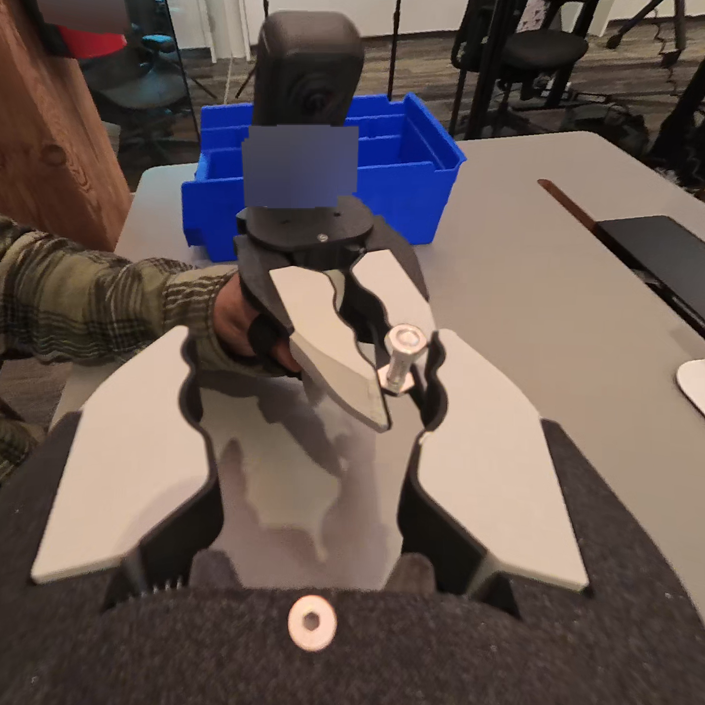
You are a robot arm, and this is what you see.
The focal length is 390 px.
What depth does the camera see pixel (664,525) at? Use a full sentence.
From the viewpoint of this photo, pixel (664,525) is 10.8 in away.

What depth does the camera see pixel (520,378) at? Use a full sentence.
From the viewpoint of this photo, pixel (520,378) is 13.8 in away.

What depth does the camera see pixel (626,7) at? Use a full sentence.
From the viewpoint of this photo, pixel (626,7) is 173.5 in away.

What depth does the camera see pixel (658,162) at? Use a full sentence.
From the viewpoint of this photo, pixel (658,162) is 88.1 in away.

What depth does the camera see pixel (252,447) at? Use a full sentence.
From the viewpoint of this photo, pixel (252,447) is 11.4 in away.

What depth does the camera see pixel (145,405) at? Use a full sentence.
From the viewpoint of this photo, pixel (145,405) is 3.3 in away.

